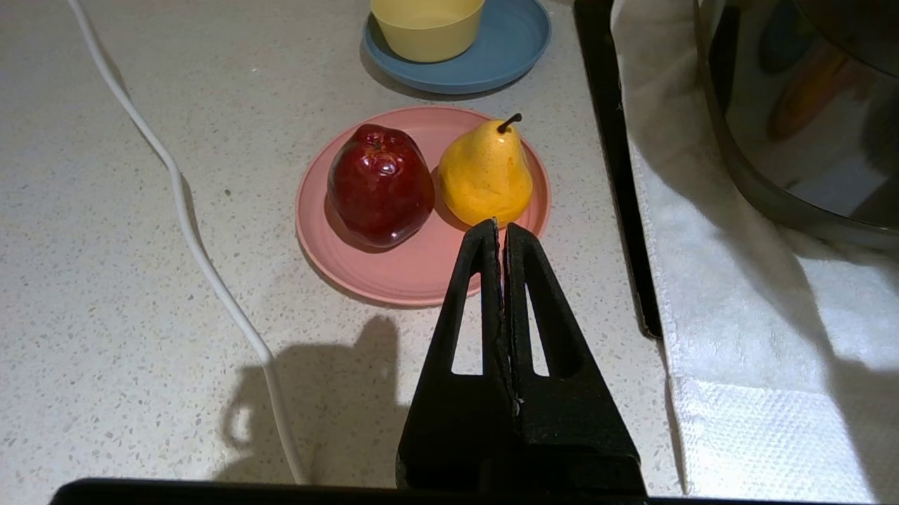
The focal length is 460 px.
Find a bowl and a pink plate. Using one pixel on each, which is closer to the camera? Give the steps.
Bowl: pixel (425, 43), depth ~ 43.5 cm
Pink plate: pixel (397, 275), depth ~ 33.5 cm
Comparison: 33.5 < 43.5
Closer to the camera: pink plate
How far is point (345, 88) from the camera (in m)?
0.452
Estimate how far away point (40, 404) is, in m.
0.296
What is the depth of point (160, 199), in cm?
38.3
